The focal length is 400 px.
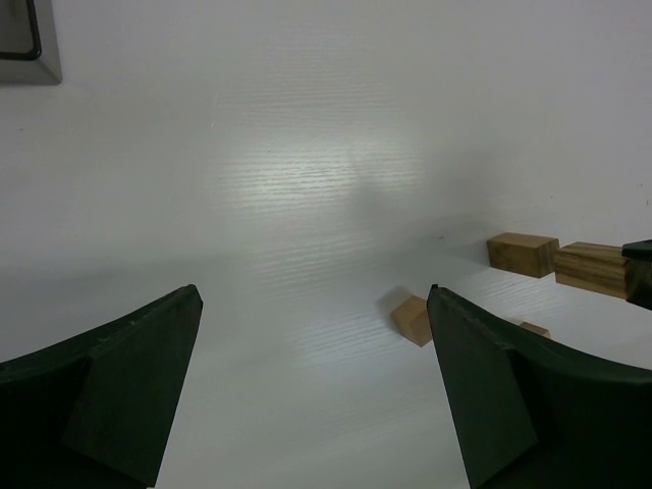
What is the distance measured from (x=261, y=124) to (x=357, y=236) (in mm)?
121

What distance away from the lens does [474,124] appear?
37.9 cm

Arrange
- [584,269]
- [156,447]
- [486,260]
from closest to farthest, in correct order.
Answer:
1. [156,447]
2. [584,269]
3. [486,260]

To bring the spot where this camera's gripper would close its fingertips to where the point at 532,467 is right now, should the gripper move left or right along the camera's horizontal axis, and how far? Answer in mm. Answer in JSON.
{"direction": "right", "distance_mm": 46}

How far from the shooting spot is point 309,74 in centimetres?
31.3

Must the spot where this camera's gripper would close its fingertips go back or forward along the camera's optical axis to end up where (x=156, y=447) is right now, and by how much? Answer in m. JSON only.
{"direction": "back", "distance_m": 0.039}

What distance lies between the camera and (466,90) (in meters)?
0.371

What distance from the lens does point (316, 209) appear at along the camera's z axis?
32.8cm

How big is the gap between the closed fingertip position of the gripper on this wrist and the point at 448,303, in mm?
51

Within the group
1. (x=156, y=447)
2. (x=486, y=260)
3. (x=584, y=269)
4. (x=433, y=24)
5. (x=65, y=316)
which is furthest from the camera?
(x=486, y=260)

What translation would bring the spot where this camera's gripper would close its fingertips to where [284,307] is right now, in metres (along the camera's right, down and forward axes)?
(-0.030, 0.033, 0.179)

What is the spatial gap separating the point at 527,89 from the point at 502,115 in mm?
42

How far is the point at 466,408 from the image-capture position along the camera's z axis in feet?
0.352

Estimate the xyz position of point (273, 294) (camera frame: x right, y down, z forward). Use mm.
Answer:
(-45, 40, 323)

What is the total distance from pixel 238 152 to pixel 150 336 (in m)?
0.215

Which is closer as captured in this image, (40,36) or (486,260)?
(40,36)

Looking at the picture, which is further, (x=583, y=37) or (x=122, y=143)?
(x=583, y=37)

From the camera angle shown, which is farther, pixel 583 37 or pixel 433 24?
pixel 583 37

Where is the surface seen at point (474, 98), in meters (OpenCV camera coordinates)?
(0.136, -0.138, 0.375)

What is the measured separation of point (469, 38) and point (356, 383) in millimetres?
333

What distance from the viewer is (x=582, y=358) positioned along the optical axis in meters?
0.078

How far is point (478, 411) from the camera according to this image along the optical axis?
0.099m

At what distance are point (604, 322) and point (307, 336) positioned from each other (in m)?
0.387

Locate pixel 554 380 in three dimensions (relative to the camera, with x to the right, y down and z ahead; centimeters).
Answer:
(3.7, 2.3, 6.6)

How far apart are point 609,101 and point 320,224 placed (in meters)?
0.372

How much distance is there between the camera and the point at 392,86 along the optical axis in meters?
0.342

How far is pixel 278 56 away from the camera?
302 millimetres
